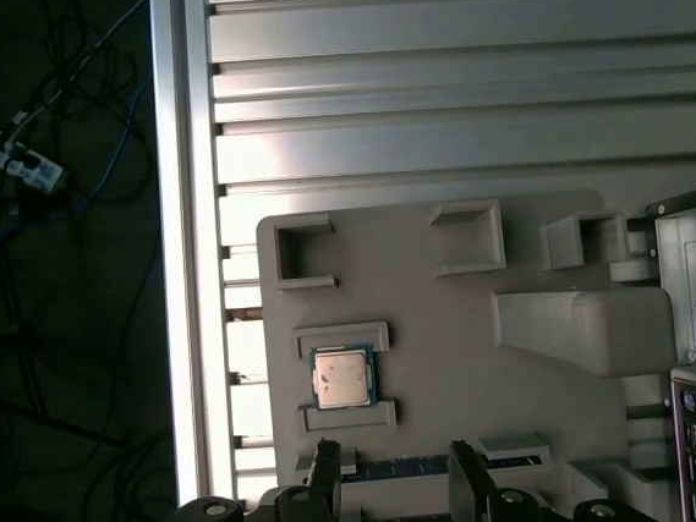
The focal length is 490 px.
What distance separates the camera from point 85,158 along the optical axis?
117.5cm

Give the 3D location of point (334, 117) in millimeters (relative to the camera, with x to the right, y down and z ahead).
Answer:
(-9, -92, 316)

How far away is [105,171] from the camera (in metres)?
1.172

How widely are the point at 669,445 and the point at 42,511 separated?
52.63 inches

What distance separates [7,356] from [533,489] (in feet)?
4.111

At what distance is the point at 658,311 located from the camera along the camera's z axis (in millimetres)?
157

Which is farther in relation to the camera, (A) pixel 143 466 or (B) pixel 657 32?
(A) pixel 143 466

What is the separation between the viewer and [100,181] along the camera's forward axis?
1171 mm

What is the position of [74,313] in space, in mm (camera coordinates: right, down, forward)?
(-647, 125, 1148)

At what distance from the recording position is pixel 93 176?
1172mm

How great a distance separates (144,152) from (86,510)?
0.861 m

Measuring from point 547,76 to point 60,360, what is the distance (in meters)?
1.210

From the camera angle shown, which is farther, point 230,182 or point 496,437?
point 230,182

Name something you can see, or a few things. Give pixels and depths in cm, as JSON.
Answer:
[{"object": "grey holder plate", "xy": [459, 344], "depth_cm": 29.7}, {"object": "cpu", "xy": [339, 377], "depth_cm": 28.4}]

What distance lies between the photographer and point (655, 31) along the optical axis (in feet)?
1.032

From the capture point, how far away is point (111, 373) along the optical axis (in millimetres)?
1139

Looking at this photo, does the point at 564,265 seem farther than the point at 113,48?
No

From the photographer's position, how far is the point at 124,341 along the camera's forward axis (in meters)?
1.144
